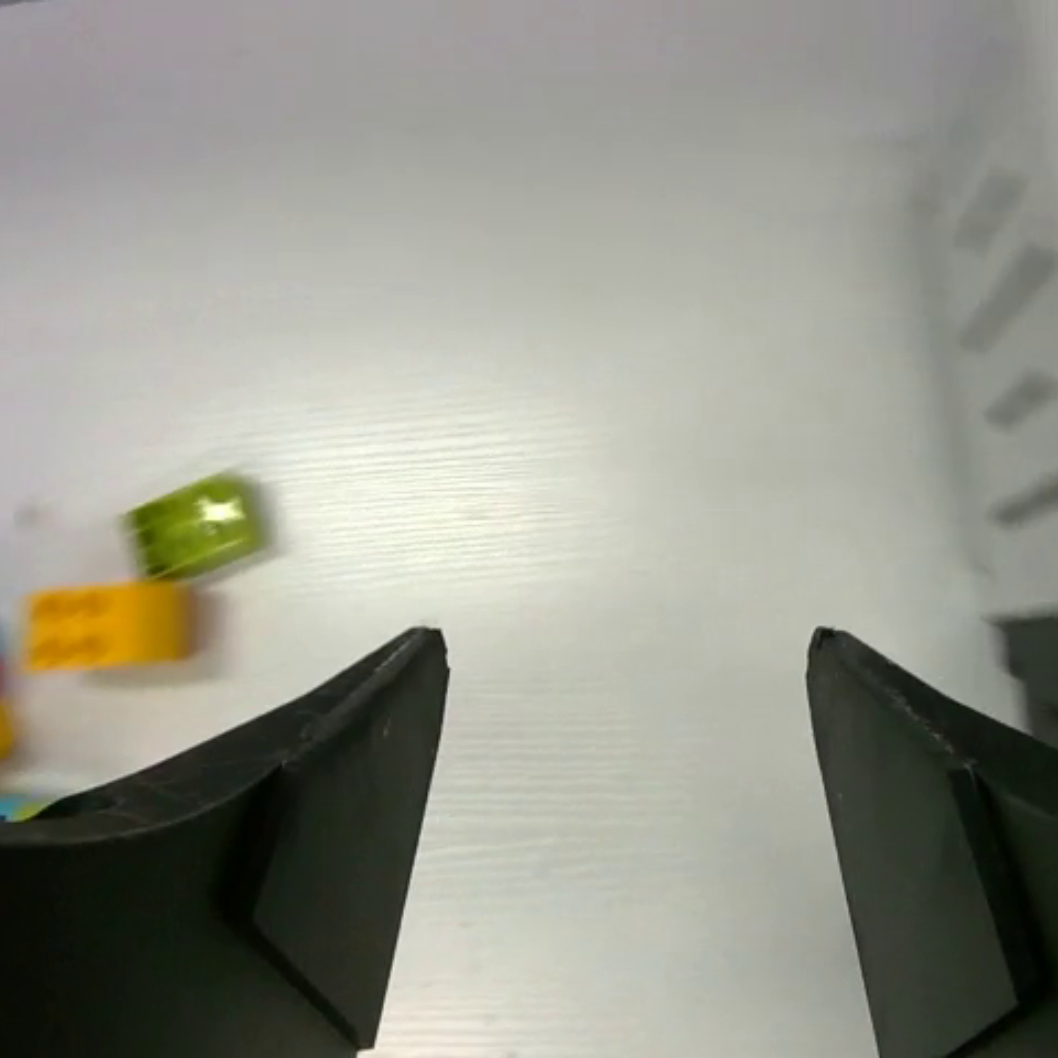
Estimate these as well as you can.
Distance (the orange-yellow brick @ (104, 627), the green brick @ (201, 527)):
5cm
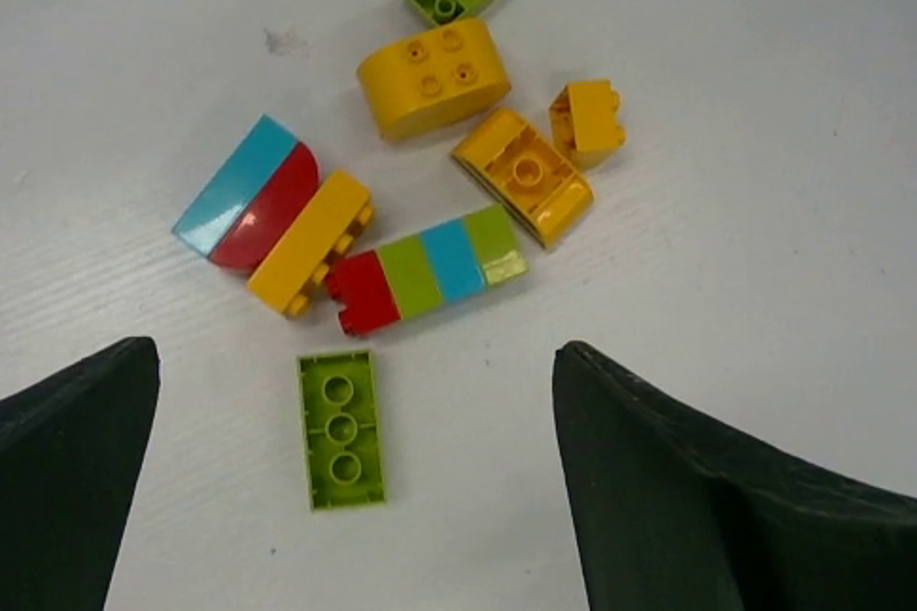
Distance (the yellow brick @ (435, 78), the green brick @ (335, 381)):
13cm
